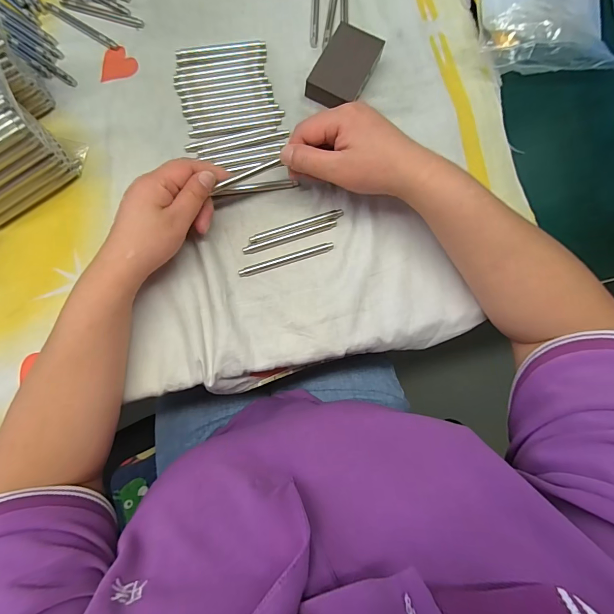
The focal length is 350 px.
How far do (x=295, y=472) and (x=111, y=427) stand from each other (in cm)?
16.1

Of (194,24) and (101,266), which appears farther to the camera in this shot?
(194,24)

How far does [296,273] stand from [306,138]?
0.120 meters

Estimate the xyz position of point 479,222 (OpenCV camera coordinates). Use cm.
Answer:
(13.5, -6.7, 28.2)

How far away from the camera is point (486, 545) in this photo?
7.88 inches

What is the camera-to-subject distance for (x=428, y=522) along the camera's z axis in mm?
220

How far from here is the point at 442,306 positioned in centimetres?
34.2

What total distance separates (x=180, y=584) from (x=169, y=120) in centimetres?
37.9

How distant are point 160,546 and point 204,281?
202 mm

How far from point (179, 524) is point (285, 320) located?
0.568 feet

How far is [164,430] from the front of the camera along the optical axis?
0.490m

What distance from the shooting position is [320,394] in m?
0.483

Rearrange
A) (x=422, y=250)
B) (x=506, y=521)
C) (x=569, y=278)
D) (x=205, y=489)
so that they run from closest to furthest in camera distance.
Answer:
(x=506, y=521) → (x=205, y=489) → (x=569, y=278) → (x=422, y=250)

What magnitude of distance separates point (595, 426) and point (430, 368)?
38.00 inches

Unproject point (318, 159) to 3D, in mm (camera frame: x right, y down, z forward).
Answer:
(9, -119, 277)

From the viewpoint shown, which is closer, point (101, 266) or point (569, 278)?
point (101, 266)

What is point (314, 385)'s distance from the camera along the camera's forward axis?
498 mm

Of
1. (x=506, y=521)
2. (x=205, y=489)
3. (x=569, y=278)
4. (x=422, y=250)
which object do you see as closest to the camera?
(x=506, y=521)

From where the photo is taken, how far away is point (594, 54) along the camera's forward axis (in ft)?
1.219

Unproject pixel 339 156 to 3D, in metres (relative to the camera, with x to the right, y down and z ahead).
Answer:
(0.025, -0.120, 0.272)

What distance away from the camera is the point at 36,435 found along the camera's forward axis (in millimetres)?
250

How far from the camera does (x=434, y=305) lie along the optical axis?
0.341 meters

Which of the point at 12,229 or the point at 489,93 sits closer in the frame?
the point at 12,229
